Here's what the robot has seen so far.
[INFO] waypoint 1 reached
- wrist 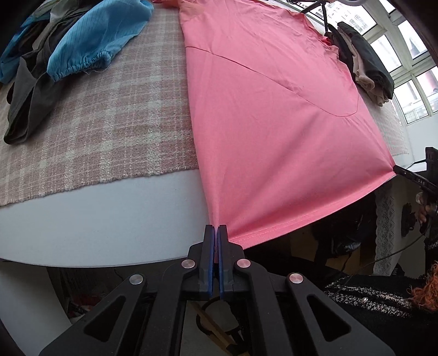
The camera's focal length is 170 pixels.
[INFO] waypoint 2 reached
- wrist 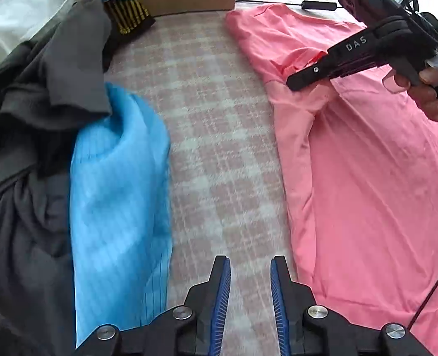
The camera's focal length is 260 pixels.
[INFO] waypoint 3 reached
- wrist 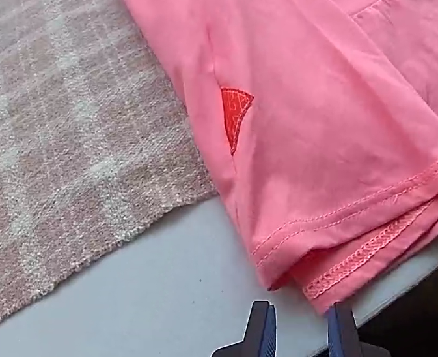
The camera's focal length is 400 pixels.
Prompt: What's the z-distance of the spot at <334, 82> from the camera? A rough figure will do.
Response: 19 cm

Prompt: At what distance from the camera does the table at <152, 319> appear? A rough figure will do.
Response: 17 cm

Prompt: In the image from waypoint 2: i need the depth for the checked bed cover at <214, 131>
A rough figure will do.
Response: 25 cm

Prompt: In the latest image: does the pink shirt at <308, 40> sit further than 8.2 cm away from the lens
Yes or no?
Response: yes

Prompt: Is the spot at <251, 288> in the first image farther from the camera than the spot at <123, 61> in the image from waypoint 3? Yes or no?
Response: no

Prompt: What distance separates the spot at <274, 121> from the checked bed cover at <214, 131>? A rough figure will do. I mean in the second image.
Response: 6 cm

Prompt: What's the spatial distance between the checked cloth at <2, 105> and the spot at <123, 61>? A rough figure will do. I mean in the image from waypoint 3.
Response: 9 cm

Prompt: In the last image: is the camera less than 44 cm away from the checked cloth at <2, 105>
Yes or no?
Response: yes

